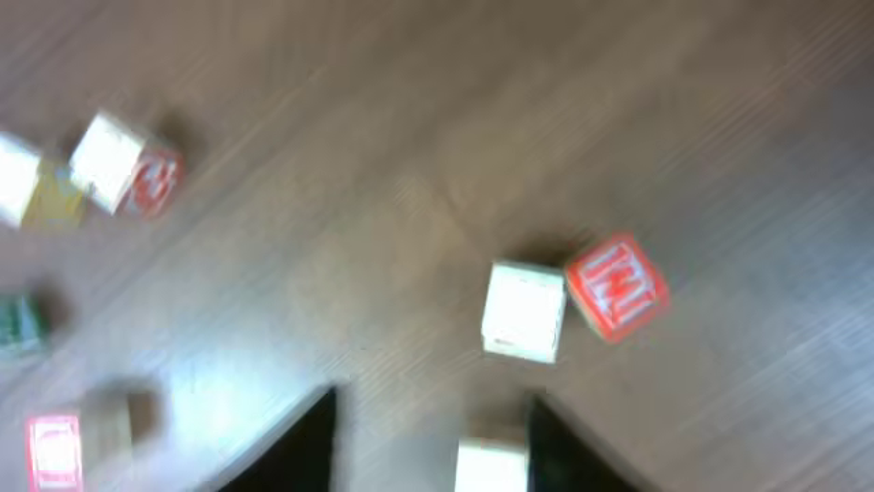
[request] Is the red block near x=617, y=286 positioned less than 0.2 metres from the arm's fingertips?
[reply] yep
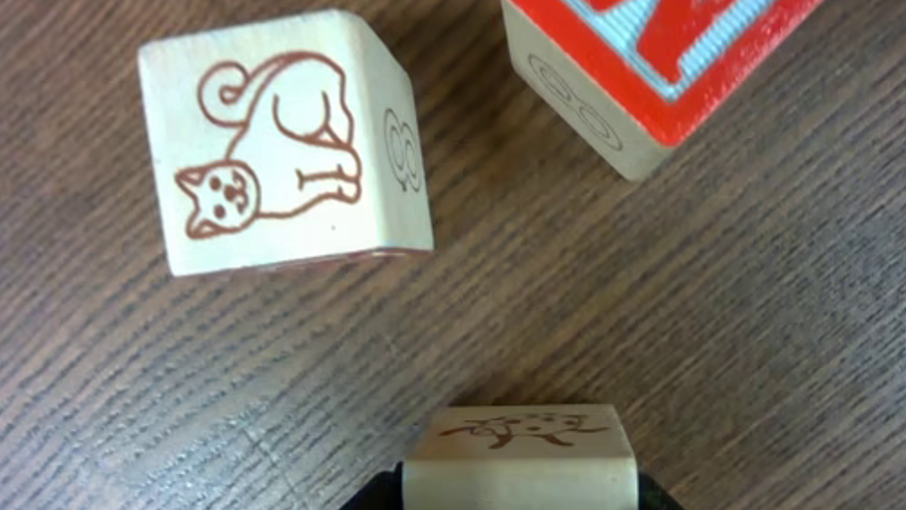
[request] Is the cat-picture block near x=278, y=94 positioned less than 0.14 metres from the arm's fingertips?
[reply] yep
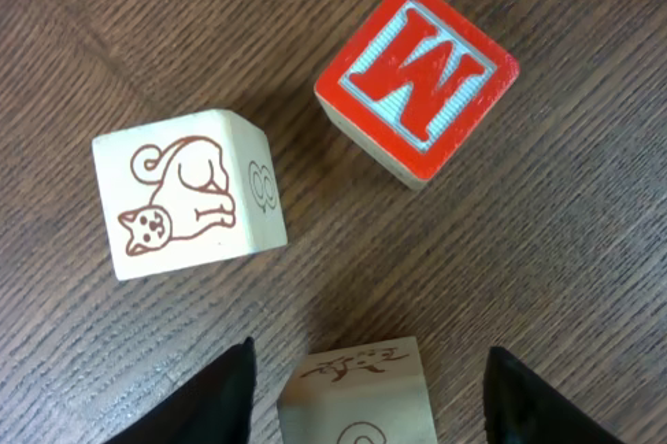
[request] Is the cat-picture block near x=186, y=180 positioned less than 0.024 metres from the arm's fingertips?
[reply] nope
